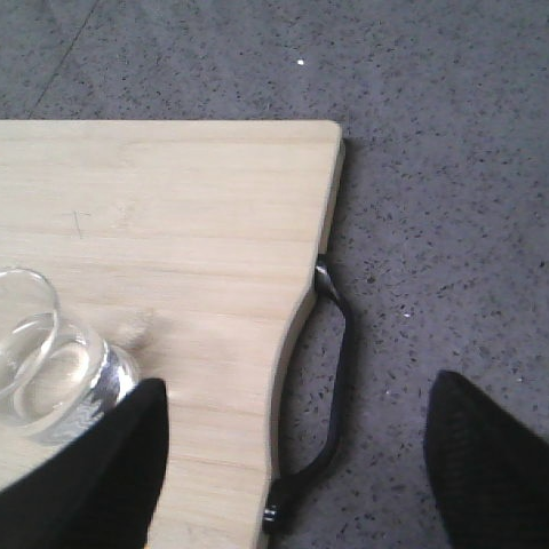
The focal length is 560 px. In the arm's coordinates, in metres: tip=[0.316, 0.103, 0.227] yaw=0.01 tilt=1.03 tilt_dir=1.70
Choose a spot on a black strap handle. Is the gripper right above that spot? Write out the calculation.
Black strap handle: at (285, 491)
Where the gripper would land: (370, 528)
Offset right in the picture ≈ -0.027 m
Offset up in the picture ≈ 0.011 m
Picture right, in the arm's axes = (cos(yaw), sin(yaw)) = (cos(0.01), sin(0.01)) = (1.000, 0.010)
Picture up, in the arm's axes = (-sin(yaw), cos(yaw)) = (-0.010, 1.000)
Move = offset right · picture right + offset up · picture up = -0.027 · (1.000, 0.010) + 0.011 · (-0.010, 1.000) = (-0.027, 0.011) m
Target = tip + move = (0.316, 0.103) + (-0.027, 0.011) = (0.289, 0.114) m
Distance to move = √((-0.027)² + 0.011²) = 0.029 m
Lined up (within 0.02 m)? 0.029 ≥ 0.02, so no
